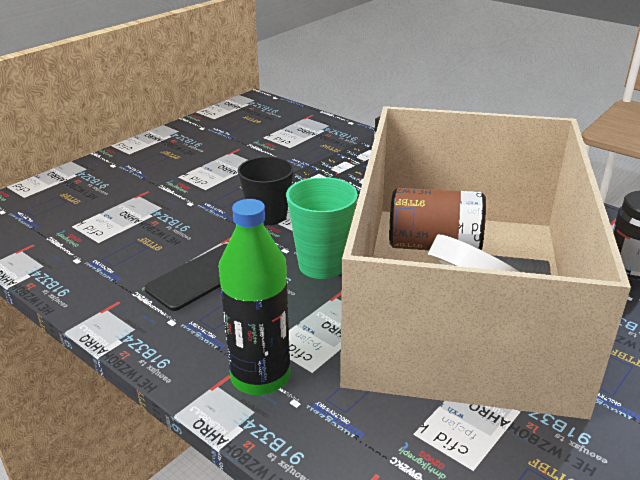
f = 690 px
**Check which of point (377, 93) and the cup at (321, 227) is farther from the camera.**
Point (377, 93).

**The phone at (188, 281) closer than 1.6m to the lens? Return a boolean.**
True

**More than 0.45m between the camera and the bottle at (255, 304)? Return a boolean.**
True

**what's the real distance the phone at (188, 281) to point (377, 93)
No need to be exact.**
About 3.11m.

